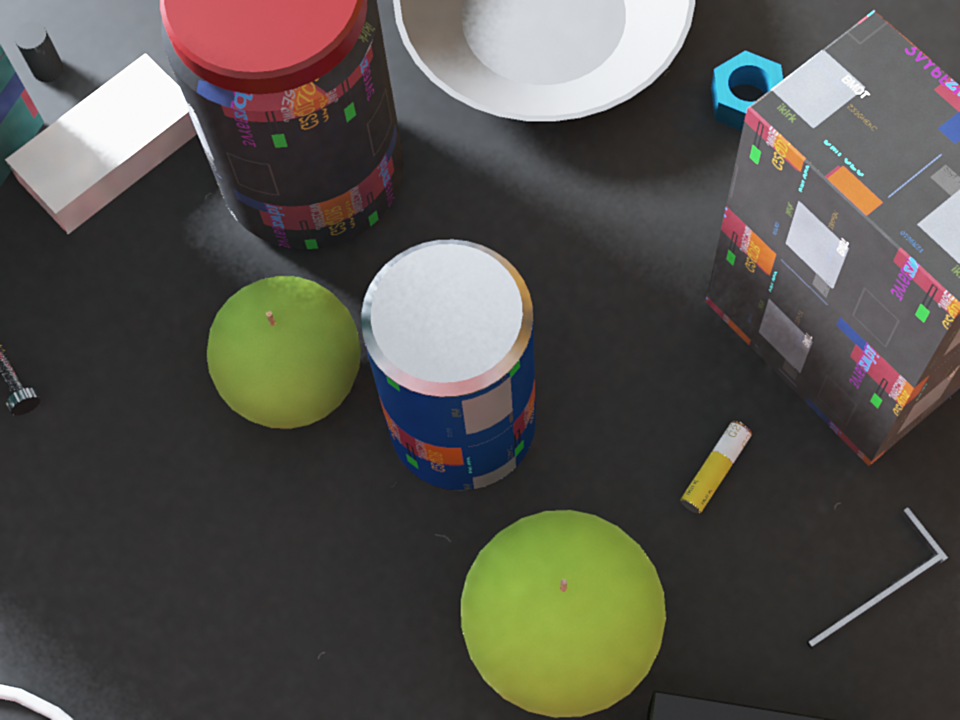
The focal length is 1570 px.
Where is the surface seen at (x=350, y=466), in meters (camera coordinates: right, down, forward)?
(-0.058, 0.048, 0.703)

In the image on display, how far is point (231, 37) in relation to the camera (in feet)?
2.028

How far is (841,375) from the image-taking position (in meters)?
0.655

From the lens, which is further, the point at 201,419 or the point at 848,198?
the point at 201,419

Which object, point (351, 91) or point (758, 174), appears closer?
point (758, 174)

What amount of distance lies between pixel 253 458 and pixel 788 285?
24.9cm

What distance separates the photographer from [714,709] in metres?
0.615

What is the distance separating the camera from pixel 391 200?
2.448ft

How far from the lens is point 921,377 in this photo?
0.599 metres

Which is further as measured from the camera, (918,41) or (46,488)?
(918,41)

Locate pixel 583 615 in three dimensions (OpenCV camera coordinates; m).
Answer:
(0.039, 0.097, 0.597)

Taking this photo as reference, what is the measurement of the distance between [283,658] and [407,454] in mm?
102

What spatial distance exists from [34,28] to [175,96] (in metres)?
0.079

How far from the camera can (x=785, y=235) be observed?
2.013 ft

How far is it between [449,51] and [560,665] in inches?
12.81

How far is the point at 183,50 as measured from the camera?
2.029 ft

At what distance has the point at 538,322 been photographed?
727mm
